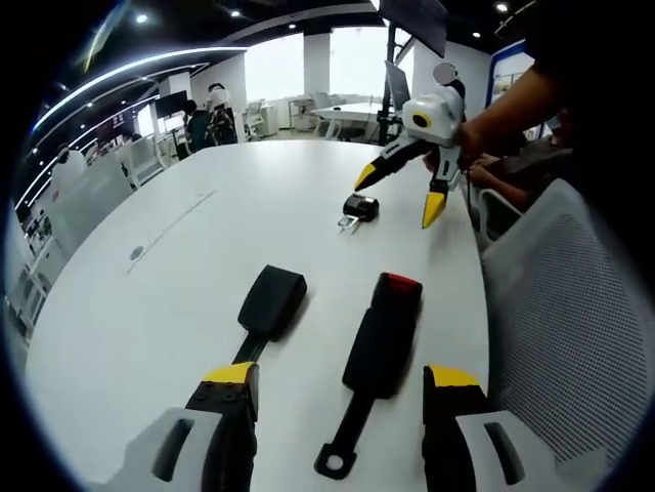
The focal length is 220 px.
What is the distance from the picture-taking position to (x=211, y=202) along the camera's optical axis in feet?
1.341

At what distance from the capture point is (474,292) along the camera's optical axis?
23.5cm

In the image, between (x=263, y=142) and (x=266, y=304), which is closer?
(x=266, y=304)

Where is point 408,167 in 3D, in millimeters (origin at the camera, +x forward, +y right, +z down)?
(517, 192, -252)

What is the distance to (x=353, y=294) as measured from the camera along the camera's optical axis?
24.1 centimetres

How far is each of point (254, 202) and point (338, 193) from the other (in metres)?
0.166

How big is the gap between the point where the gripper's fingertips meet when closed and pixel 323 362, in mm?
81

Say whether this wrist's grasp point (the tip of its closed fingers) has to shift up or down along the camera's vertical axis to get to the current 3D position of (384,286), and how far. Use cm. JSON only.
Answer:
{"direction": "up", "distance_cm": 3.4}

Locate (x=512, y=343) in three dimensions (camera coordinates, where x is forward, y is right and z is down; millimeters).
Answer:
(182, 210, 98)

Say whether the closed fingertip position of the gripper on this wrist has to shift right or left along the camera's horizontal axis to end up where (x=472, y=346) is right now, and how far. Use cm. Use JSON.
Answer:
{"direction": "right", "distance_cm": 14.2}

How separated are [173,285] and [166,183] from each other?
58.0cm

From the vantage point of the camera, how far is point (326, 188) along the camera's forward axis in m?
0.422

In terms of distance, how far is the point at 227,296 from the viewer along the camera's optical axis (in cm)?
23.8

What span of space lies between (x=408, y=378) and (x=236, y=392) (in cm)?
15.7

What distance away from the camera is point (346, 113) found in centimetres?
152.8

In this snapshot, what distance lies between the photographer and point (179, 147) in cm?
223.3

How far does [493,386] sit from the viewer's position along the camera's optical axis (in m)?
0.173

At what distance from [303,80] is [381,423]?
467.2cm

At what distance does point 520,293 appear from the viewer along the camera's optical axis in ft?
0.662

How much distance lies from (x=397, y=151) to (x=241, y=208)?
11.71 inches

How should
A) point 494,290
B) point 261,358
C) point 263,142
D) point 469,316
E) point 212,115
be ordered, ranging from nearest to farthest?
point 261,358 < point 469,316 < point 494,290 < point 263,142 < point 212,115

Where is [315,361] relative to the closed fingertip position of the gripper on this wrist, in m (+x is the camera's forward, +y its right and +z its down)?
(0.072, -0.023, 0.035)

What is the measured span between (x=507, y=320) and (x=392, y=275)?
174 millimetres

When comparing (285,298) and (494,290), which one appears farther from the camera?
(494,290)

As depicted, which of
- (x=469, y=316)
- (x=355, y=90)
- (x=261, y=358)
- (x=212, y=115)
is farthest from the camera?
(x=355, y=90)

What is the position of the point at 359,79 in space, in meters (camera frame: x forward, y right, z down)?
(2.784, 0.398, -3.199)
